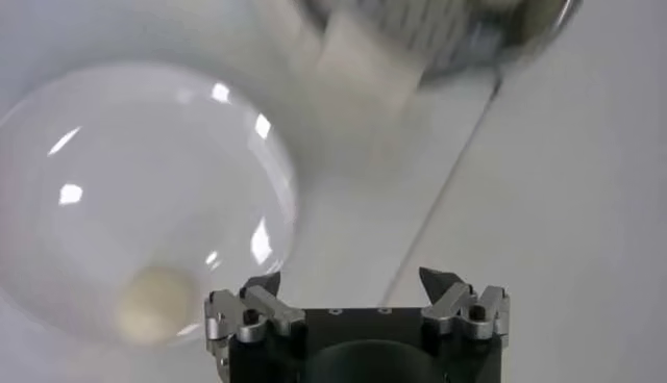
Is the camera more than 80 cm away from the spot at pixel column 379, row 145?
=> no
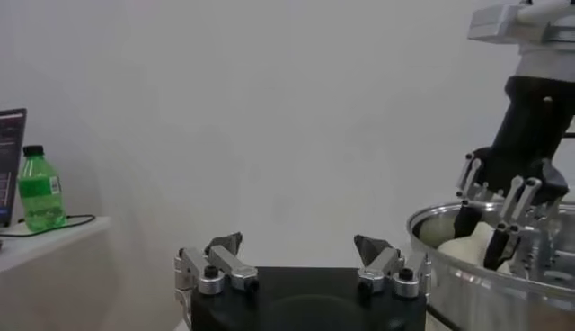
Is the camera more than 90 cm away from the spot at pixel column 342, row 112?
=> no
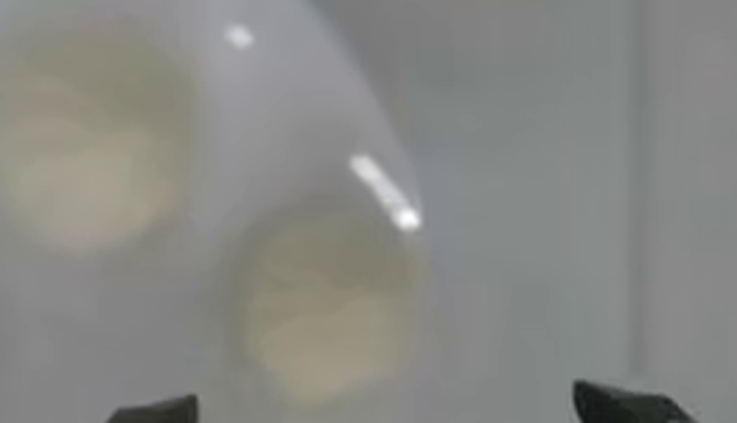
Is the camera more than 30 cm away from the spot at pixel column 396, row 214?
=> yes
